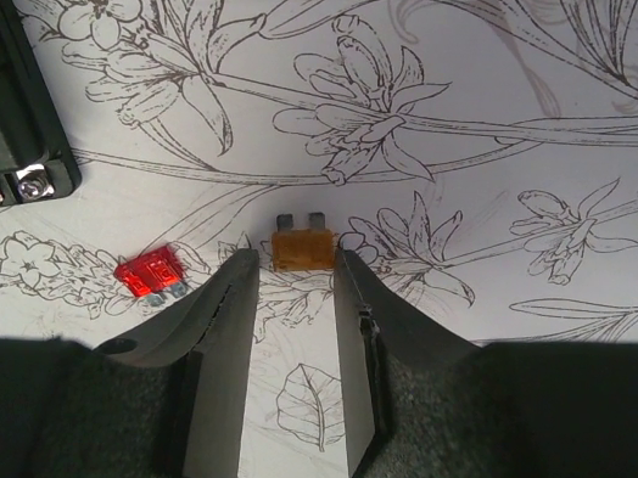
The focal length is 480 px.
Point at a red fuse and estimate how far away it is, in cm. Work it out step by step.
Location: (155, 271)
Opposite edges: (126, 284), (178, 261)
Size in the image = √((178 - 126)² + (284 - 261)²) = 57 px
Actual size ≈ 1.9 cm
Distance from the camera = focal length × actual size / size in the image = 480 × 1.9 / 57 = 16.0 cm
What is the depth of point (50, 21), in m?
0.118
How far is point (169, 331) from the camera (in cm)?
8.1
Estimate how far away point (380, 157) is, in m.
0.137
